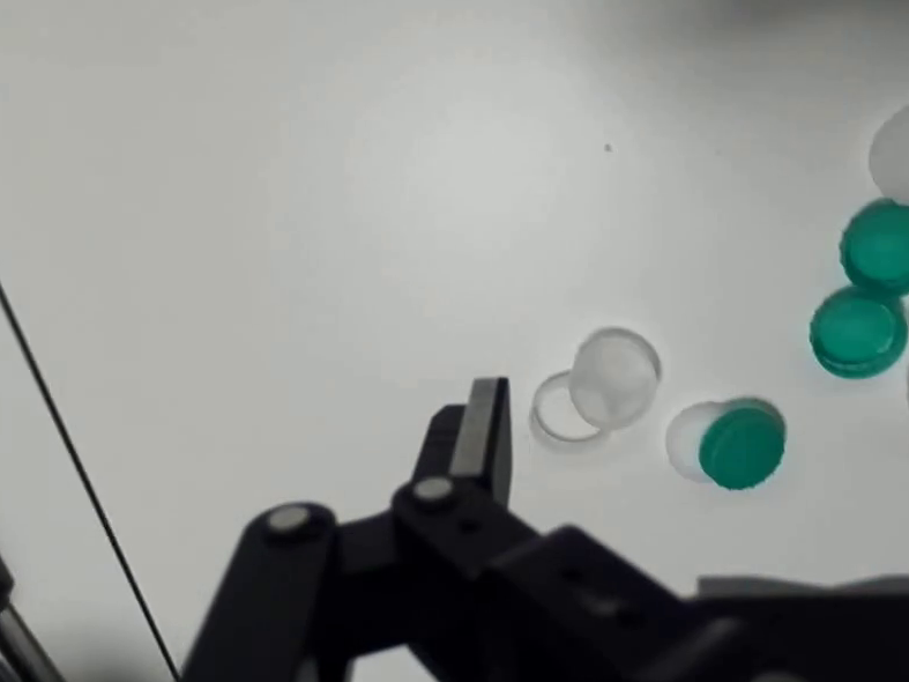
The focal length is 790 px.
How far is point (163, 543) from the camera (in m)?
0.44
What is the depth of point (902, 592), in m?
0.09
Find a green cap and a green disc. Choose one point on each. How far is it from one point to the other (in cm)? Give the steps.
Green cap: pixel (894, 231), depth ≈ 32.9 cm
Green disc: pixel (740, 451), depth ≈ 36.7 cm
Offset across the image ≈ 11.3 cm
Depth offset = 36.7 − 32.9 = 3.8 cm
Distance = √(offset across the image² + depth offset²) = √(11.3² + 3.8²) = 11.9 cm
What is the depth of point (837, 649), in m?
0.08
